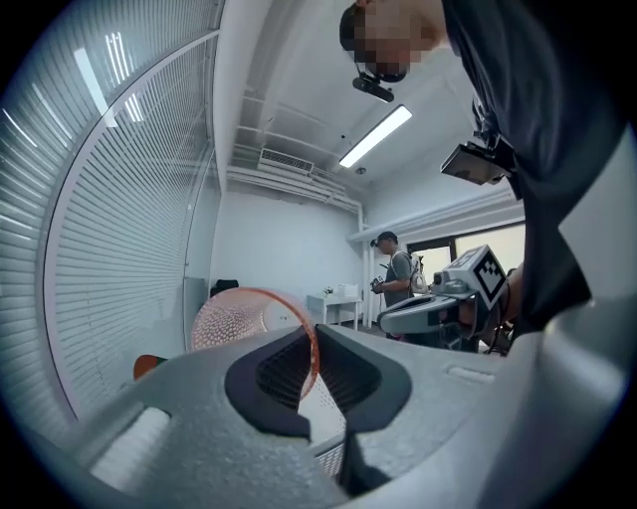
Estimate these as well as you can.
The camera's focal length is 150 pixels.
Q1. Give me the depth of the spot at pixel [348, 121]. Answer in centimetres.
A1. 187.3 centimetres.

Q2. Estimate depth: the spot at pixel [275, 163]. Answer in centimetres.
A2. 219.8 centimetres.

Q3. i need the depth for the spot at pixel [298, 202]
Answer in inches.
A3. 122.5 inches.

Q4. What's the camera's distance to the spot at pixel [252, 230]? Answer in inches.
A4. 101.7 inches.

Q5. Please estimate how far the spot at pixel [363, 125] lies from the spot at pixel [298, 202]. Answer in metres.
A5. 1.900 metres.

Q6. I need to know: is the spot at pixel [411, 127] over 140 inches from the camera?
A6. No.

